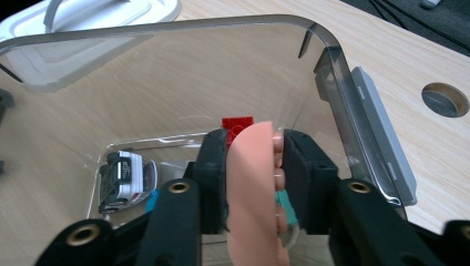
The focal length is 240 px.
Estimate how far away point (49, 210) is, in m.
0.236
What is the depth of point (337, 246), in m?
0.069
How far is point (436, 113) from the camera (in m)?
0.271
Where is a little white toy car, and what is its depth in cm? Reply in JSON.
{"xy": [128, 184], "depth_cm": 19.1}
